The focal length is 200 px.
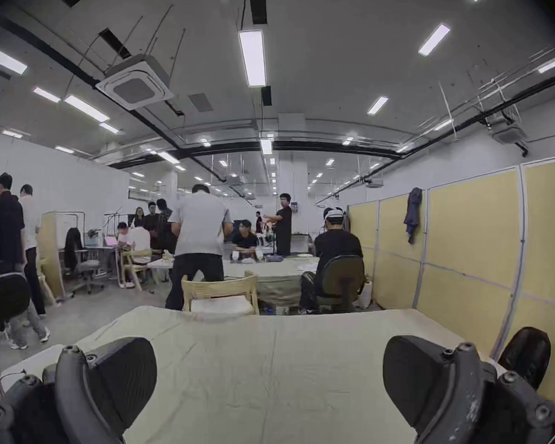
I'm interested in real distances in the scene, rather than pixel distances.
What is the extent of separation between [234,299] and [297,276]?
0.875 m

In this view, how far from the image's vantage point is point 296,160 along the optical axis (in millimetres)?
7138

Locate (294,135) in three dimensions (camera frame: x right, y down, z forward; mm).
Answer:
(621, -3156, 6941)

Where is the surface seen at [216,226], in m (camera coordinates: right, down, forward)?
(-0.543, 0.031, 1.745)

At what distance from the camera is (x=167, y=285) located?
3.223 m

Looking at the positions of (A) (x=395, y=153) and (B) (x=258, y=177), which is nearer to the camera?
(A) (x=395, y=153)

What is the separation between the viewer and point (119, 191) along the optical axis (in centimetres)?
528.0

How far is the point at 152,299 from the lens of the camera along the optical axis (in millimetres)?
2473

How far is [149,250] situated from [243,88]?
5.174 metres

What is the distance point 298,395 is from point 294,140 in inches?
283.42

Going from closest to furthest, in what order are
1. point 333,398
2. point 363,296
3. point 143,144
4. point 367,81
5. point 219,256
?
point 333,398, point 219,256, point 363,296, point 367,81, point 143,144

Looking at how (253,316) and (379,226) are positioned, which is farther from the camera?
(379,226)

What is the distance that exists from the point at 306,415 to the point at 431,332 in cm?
84.2

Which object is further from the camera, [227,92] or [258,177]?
[258,177]

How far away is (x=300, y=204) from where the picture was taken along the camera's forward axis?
7111 millimetres

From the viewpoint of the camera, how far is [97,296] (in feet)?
7.364

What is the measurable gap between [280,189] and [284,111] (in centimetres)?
299.5

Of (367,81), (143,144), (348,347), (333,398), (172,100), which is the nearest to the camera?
(333,398)

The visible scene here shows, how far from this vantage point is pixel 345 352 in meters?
0.750

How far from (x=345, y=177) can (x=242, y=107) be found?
5099 mm

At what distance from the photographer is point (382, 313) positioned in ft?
3.733

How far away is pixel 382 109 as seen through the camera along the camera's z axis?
6.003m

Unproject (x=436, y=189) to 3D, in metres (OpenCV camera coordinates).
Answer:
(1.363, -0.314, 1.379)
